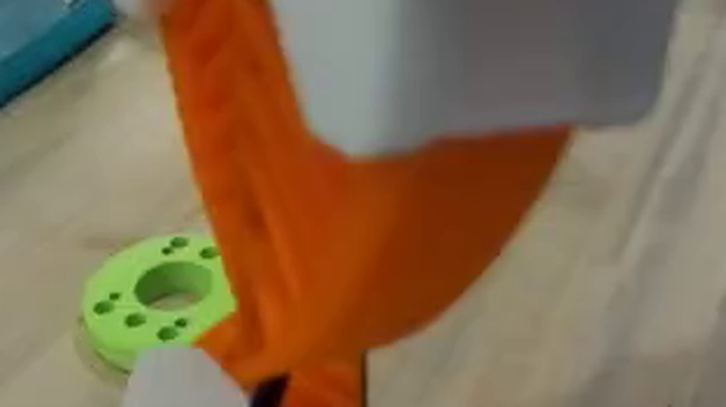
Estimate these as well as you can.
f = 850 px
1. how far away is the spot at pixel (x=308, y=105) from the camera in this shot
9.1 cm
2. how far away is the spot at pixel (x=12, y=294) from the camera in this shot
44.0 cm
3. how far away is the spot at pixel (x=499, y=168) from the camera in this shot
9.9 cm
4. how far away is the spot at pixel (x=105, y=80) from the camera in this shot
64.3 cm
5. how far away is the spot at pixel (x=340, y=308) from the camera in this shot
11.1 cm
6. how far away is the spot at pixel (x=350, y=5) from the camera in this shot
7.9 cm
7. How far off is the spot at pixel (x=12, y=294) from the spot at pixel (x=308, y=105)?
39.6 cm
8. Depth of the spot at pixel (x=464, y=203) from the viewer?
10.2 cm
